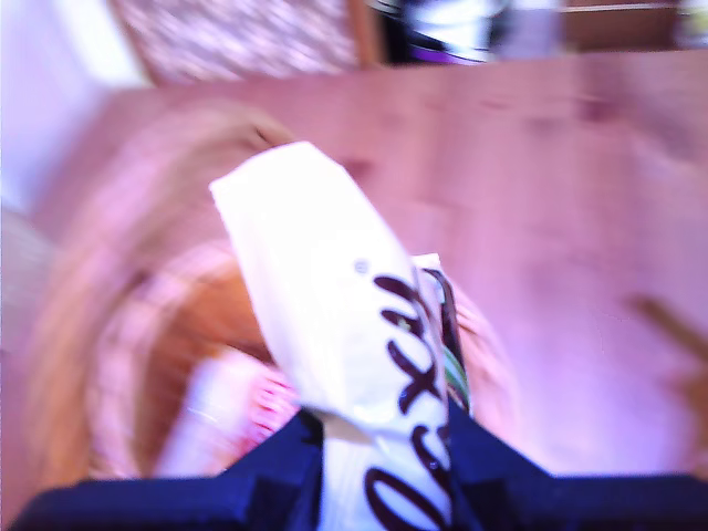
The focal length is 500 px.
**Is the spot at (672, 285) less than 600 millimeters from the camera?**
yes

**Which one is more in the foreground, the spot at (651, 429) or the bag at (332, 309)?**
bag at (332, 309)

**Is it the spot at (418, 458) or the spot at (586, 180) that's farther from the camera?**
spot at (586, 180)

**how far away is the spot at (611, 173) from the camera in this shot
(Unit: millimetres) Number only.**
426

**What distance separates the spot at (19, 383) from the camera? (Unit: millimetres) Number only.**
437

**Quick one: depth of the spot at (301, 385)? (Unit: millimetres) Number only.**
83

